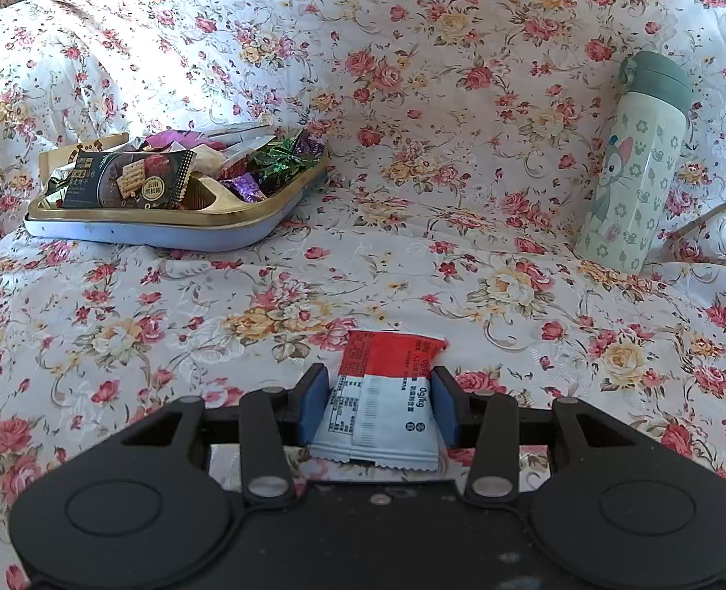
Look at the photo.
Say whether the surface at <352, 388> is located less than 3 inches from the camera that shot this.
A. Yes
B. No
B.
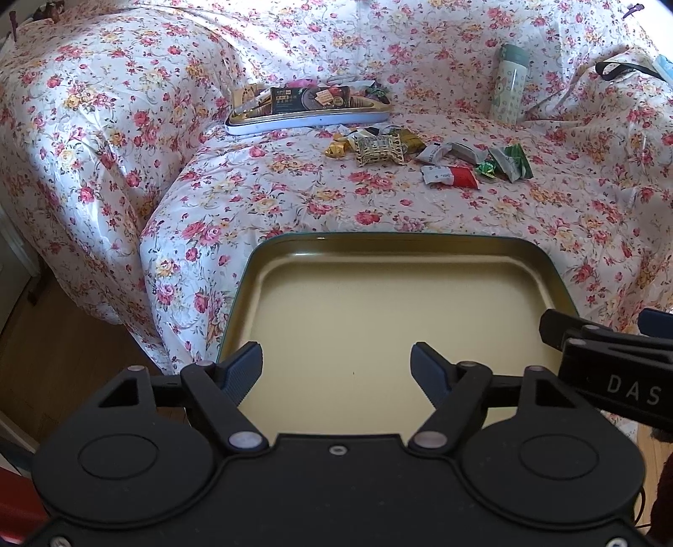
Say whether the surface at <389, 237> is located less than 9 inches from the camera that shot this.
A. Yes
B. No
B.
